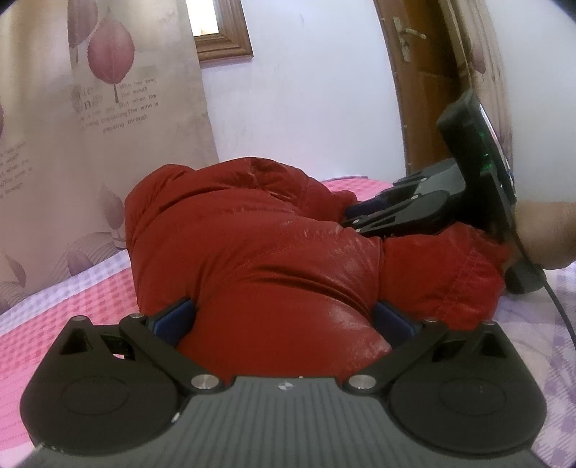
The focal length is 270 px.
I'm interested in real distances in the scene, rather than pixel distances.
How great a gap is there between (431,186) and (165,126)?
439mm

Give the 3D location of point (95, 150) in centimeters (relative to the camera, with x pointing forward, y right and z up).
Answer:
(35.8, -32.7, 16.1)

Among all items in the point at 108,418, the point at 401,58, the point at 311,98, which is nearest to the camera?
the point at 108,418

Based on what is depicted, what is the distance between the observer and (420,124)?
80.4cm

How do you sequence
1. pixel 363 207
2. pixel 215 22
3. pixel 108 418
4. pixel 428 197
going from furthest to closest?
pixel 215 22 > pixel 363 207 > pixel 428 197 > pixel 108 418

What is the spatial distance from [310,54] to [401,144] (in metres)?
0.427

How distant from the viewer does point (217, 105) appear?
0.481 meters

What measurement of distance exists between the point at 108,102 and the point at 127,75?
0.058 metres

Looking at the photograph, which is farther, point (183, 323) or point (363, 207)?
point (363, 207)

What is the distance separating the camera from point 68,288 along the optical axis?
383mm

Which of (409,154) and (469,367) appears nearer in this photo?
(469,367)

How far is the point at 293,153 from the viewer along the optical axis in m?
0.604

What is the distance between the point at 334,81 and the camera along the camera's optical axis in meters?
0.602

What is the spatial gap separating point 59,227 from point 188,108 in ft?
1.095

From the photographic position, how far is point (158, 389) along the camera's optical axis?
53 millimetres

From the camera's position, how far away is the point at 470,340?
7.3 cm

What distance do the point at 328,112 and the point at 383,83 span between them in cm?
26.3

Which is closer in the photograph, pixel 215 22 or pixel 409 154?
pixel 215 22

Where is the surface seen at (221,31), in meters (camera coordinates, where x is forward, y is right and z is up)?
(0.421, -0.134, 0.447)

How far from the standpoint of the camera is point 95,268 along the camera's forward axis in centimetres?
42.8

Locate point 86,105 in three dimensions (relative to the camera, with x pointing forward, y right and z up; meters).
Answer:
(0.311, -0.331, 0.232)

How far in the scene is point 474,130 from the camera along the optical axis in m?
0.127
